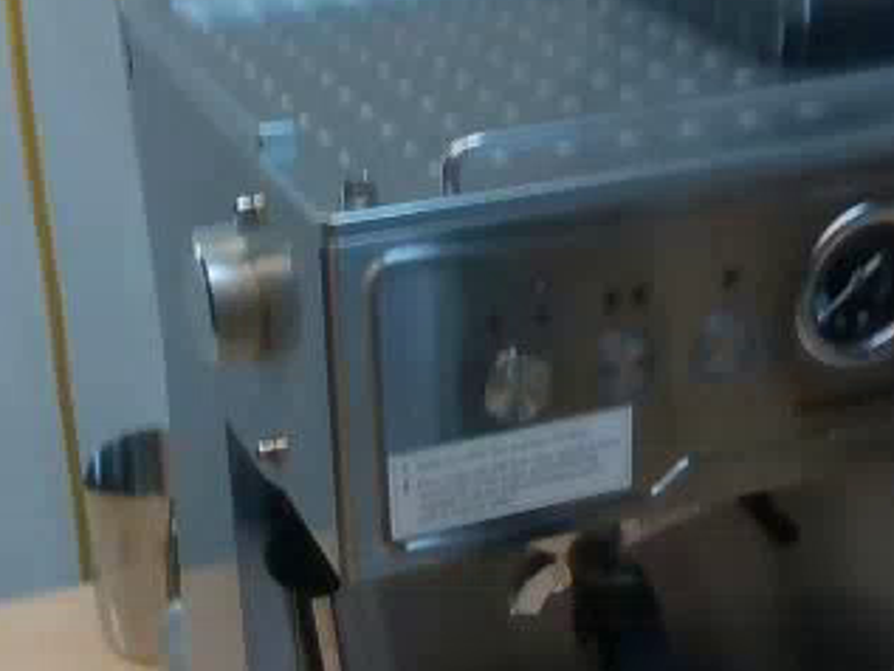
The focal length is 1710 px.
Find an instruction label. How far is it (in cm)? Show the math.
Position in the image: (523, 469)
Edge pixels: (389, 500), (631, 444)
Size in the image = √((631 − 389)² + (500 − 444)²) = 248 px
True size ≈ 6.9 cm
Distance from the camera = focal length × true size / size in the image = 1710 × 6.9 / 248 = 47.6 cm
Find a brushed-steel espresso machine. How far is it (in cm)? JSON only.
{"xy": [630, 291], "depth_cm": 43.5}
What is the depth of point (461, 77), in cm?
52.6
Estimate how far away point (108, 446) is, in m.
0.811
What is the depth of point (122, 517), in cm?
77.9
